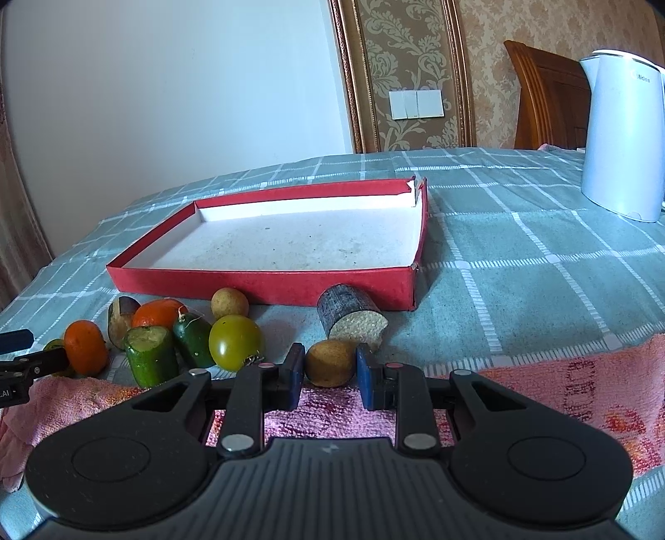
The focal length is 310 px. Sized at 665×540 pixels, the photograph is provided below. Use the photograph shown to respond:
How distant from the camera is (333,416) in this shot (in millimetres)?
129

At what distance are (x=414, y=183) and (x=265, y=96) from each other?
2.287ft

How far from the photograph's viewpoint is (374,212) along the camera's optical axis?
0.345m

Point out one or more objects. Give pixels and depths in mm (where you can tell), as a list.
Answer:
- white plastic kettle (621,137)
- shallow red cardboard box (266,285): 215 mm
- pink towel (573,386): 112 mm

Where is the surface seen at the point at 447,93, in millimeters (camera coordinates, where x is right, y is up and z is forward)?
(360, 565, 786)

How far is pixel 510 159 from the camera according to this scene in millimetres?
509

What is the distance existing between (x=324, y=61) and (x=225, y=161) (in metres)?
0.437

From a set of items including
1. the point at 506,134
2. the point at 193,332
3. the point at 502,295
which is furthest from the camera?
the point at 506,134

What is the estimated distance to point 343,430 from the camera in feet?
0.402

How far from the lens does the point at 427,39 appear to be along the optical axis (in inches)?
27.24

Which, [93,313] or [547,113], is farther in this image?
[547,113]

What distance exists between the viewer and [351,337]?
16.7 centimetres

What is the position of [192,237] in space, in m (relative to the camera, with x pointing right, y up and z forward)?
(-0.182, 0.053, 0.382)

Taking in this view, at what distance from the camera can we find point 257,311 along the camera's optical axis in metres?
0.227

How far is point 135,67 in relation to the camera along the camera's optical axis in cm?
66.4

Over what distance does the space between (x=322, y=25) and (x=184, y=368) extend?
970 mm

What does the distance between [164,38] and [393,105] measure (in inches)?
29.33

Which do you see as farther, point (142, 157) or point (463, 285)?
point (142, 157)
